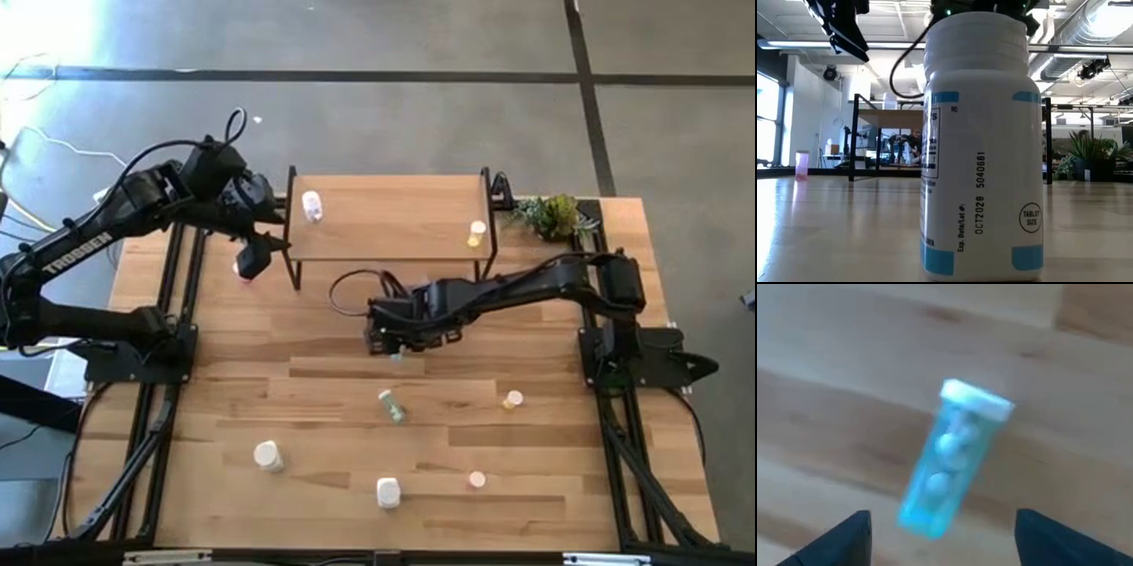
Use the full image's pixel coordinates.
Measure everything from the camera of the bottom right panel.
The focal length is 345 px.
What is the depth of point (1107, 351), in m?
0.13
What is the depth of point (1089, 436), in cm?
14.1
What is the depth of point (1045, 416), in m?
0.14
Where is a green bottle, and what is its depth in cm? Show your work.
Position in the image: (950, 470)
Opposite edges: (926, 536), (981, 389)
Size in pixels = √((981 - 926)² + (536 - 389)²) = 157 px
Real size ≈ 7.2 cm
Distance from the camera = focal length × real size / size in pixels = 345 × 7.2 / 157 = 15.8 cm
